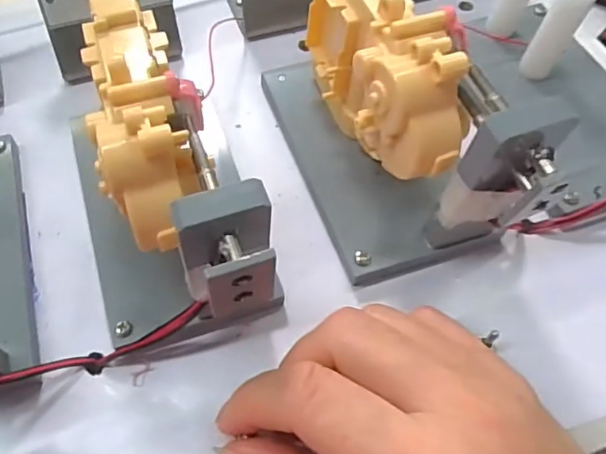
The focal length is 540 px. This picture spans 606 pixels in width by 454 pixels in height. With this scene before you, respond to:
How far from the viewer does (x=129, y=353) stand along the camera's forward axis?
0.667ft

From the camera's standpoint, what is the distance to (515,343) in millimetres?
226

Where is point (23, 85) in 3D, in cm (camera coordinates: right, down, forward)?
(-15.4, -7.8, 27.7)

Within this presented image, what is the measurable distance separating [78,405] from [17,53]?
205 mm

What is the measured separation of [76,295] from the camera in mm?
219

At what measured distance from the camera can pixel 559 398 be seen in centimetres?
21.7

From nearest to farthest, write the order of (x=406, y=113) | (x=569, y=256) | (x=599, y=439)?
(x=406, y=113), (x=599, y=439), (x=569, y=256)

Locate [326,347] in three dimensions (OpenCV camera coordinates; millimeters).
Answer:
(7, 38, 177)

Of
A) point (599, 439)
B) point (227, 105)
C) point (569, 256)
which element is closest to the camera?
point (599, 439)

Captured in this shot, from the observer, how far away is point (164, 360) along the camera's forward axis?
20.8cm

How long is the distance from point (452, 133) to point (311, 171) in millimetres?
71

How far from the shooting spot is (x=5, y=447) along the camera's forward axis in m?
0.189

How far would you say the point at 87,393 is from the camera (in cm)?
20.1

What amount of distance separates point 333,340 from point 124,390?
0.280 feet

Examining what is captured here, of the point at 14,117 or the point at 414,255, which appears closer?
the point at 414,255

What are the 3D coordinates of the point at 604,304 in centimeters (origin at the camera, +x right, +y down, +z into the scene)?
(11.9, 3.0, 23.6)

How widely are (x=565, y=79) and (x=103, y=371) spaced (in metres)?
0.254

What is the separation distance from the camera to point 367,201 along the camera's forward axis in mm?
238

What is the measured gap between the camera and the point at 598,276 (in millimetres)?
243

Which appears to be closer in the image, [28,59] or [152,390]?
[152,390]

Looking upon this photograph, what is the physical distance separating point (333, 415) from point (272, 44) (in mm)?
213

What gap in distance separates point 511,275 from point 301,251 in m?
0.088

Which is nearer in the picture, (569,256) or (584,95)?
(569,256)
